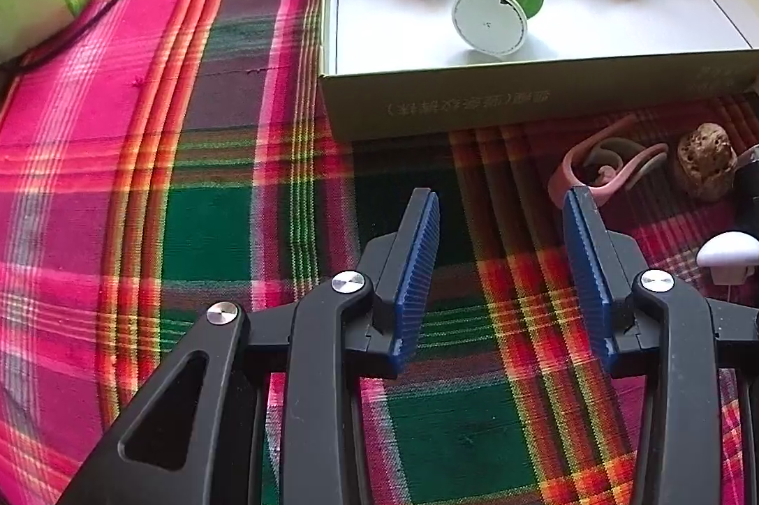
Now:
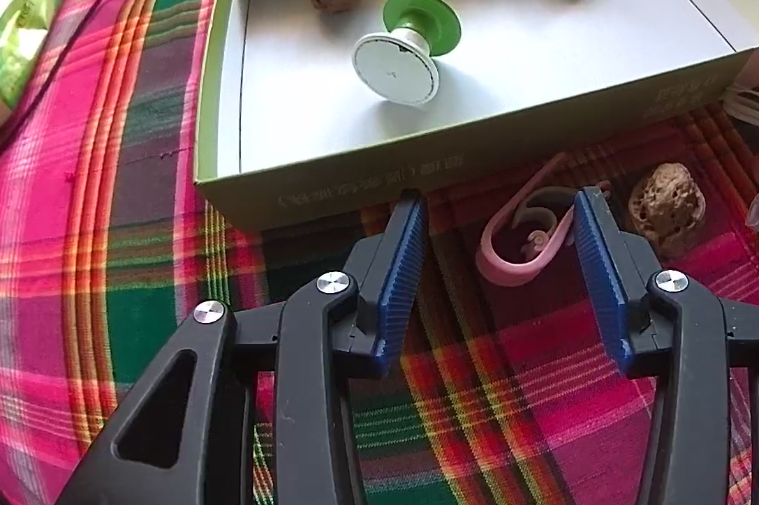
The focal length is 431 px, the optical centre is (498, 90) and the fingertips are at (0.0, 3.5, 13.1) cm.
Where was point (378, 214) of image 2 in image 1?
[465, 138]
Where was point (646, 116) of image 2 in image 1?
[688, 91]
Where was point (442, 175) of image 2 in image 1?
[529, 107]
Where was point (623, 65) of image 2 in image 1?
[671, 46]
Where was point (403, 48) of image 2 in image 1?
[504, 1]
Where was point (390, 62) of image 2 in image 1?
[488, 13]
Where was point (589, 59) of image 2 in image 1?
[641, 44]
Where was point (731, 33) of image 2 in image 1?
[755, 39]
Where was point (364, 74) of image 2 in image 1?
[459, 23]
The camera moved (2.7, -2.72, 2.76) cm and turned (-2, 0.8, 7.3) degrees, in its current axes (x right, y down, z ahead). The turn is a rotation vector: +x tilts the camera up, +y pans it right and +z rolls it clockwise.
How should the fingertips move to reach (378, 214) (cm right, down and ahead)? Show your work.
Match in image 1: (465, 138)
Lens distortion: small
Corrected for the turn = (465, 138) rotated by (2, -0.8, -7.3) degrees = (464, 127)
Shift in y = 127 - 214 = -87 px
Pixels from centre = 127 - 90 = 37 px
Depth = (focal length * move down - pixels from centre * move ahead) / shift = (431 * (-2.72) - 37 * 2.76) / (-87) = (-1172.32 - 102.12) / (-87) = -1274.44 / (-87) = 14.6 cm
Right of the camera: about -4.3 cm
Down from the camera: about 4.5 cm
Offset = (right, down, depth) - fingertips = (-4.3, 4.5, 14.6) - (0.0, 3.5, 13.1) = (-4.3, 1.0, 1.5) cm
If I closed now, would that point be between the fingertips? maybe
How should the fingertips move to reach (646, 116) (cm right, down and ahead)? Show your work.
Match in image 1: (688, 91)
Lens distortion: small
Corrected for the turn = (688, 91) rotated by (2, -0.8, -7.3) degrees = (679, 52)
Shift in y = 52 - 116 = -64 px
Pixels from centre = 52 - 90 = -38 px
Depth = (focal length * move down - pixels from centre * move ahead) / shift = (431 * (-2.72) - (-38) * 2.76) / (-64) = (-1172.32 - (-104.88)) / (-64) = -1067.44 / (-64) = 16.7 cm
Right of the camera: about 5.9 cm
Down from the camera: about 1.0 cm
Offset = (right, down, depth) - fingertips = (5.9, 1.0, 16.7) - (0.0, 3.5, 13.1) = (5.9, -2.5, 3.6) cm
If I closed now, would that point be between the fingertips? no
